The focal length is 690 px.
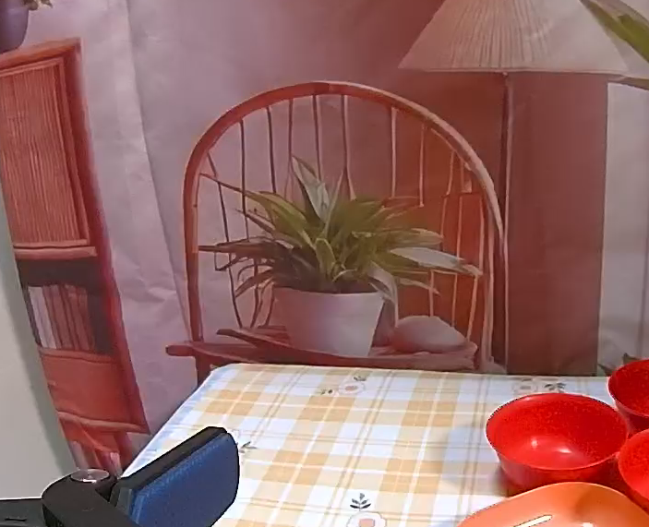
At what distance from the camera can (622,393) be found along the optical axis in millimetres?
599

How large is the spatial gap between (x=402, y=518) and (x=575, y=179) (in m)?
0.423

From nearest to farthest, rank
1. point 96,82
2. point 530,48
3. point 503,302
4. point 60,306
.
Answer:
point 530,48 < point 503,302 < point 96,82 < point 60,306

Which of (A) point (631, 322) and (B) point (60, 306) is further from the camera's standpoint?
(B) point (60, 306)

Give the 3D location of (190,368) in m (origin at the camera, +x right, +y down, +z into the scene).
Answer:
(-0.199, 0.151, 0.992)

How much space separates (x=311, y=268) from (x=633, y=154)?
0.414 metres

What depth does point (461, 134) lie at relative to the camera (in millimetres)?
756

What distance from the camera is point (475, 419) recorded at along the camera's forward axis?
66.3 cm

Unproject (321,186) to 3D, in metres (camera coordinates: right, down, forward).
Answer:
(-0.004, -0.092, 0.831)

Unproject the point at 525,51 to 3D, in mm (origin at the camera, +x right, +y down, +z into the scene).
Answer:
(212, -232, 699)

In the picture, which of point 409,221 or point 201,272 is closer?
point 409,221

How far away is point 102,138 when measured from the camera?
0.907m

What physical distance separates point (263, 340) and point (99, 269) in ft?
0.894

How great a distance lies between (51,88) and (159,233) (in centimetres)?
26.2

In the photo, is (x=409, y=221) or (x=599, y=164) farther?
(x=409, y=221)

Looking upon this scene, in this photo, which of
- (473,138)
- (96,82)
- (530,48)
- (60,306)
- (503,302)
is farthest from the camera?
(60,306)

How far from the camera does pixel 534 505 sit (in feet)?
1.619

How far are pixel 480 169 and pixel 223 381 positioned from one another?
1.265 ft

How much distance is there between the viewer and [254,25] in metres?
0.790

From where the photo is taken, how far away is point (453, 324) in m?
0.842

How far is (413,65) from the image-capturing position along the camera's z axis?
745mm

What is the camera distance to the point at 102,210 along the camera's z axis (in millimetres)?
948

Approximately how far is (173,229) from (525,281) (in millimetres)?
468
